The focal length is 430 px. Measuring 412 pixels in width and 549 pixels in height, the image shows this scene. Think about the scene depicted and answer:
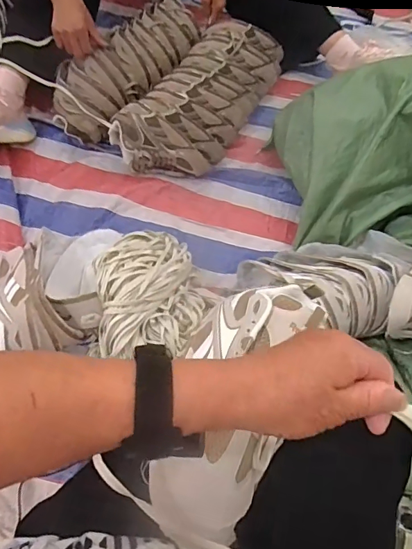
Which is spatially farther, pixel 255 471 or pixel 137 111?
pixel 137 111

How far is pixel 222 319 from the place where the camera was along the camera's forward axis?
44.9 centimetres

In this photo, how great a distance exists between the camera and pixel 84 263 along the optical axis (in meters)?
0.90

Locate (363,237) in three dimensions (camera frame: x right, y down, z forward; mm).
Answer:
(348, -82, 952)

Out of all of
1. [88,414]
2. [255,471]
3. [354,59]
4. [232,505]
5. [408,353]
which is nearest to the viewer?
[88,414]

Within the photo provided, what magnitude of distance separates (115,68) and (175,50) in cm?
18.0

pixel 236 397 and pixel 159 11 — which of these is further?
pixel 159 11

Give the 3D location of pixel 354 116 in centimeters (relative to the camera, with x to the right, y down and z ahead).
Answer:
(31.3, -33.1, 90.4)

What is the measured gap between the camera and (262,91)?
1.14m

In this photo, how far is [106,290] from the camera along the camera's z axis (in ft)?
2.41

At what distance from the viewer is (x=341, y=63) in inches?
44.56

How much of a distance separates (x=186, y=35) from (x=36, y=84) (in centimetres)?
40.2

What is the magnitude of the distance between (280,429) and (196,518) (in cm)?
14.9

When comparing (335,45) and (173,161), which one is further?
(335,45)

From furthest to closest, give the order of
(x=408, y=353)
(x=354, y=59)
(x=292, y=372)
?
(x=354, y=59), (x=408, y=353), (x=292, y=372)

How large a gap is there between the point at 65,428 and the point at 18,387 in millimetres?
33

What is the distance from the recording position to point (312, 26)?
1.17 metres

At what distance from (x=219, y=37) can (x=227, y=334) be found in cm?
89.2

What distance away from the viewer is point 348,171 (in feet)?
2.92

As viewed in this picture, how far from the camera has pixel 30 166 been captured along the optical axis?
1.02 metres

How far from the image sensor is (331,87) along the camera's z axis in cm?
92.7

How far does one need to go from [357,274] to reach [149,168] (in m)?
0.53

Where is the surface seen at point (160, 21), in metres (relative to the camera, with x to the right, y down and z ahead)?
(-0.115, -0.640, 1.087)
